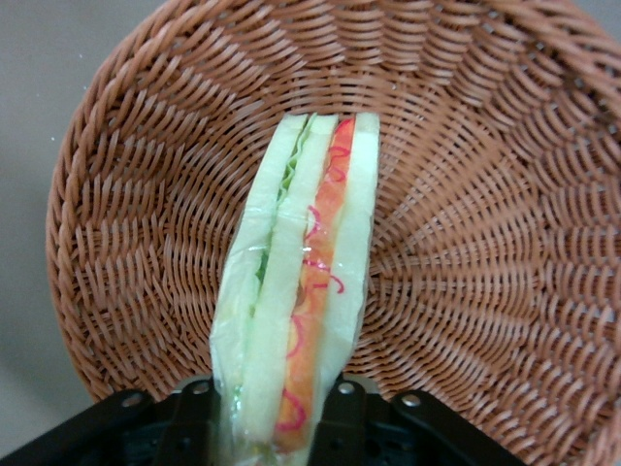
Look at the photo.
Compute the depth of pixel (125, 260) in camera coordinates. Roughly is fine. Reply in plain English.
Looks like 21 cm.
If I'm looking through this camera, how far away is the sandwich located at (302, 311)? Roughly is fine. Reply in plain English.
About 12 cm.
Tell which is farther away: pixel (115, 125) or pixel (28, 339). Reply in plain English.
Pixel (28, 339) is the farther one.
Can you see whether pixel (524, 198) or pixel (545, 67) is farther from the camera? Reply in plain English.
Pixel (524, 198) is farther.
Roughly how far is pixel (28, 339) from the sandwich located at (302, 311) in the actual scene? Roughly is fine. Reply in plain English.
I'd say 25 cm.
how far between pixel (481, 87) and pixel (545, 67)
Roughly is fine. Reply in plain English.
Just about 3 cm.
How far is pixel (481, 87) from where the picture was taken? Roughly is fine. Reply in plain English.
About 17 cm.
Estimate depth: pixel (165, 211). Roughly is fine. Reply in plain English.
Estimated at 22 cm.
